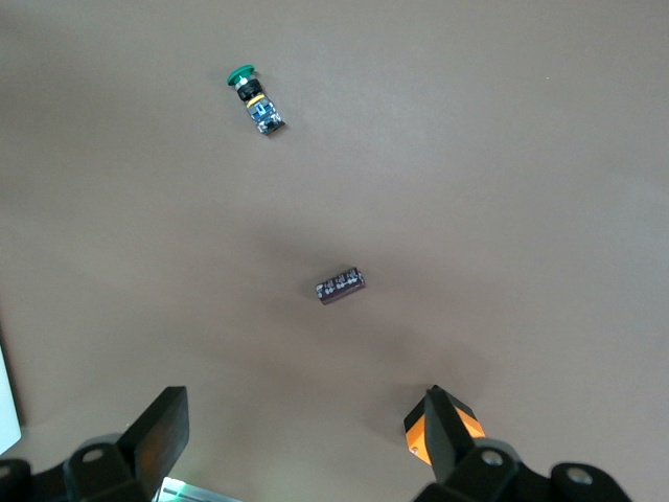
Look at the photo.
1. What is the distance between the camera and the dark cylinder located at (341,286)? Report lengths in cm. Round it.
54cm
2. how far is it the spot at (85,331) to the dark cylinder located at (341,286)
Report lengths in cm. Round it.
39cm
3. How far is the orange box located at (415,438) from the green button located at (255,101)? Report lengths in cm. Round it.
48cm
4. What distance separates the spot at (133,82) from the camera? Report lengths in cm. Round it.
52cm
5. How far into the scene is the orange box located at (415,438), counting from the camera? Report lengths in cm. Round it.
54cm
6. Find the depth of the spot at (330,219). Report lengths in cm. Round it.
54cm
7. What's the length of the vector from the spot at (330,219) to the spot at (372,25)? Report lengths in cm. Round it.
24cm
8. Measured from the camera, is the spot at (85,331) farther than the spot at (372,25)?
yes
